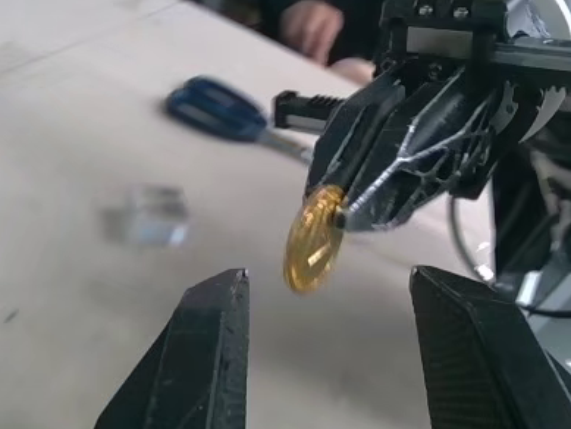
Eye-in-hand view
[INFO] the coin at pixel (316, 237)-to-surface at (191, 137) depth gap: 32.2 centimetres.
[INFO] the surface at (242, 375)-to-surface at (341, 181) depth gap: 5.2 centimetres.
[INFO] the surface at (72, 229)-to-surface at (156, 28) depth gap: 27.6 centimetres.
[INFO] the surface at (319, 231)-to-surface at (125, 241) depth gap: 20.0 centimetres.
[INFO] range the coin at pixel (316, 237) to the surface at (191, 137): 33.7 centimetres.
